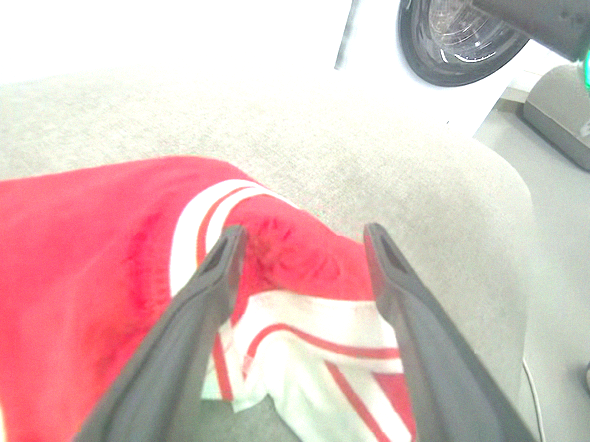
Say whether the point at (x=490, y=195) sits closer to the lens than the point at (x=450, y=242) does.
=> no
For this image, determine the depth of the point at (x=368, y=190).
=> approximately 0.252 meters
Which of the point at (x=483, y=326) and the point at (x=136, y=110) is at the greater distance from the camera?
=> the point at (x=136, y=110)
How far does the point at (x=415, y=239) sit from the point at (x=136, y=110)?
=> approximately 0.247 meters
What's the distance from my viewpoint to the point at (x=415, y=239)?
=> approximately 0.229 meters
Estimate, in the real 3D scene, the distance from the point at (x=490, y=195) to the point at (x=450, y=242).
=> approximately 0.112 meters
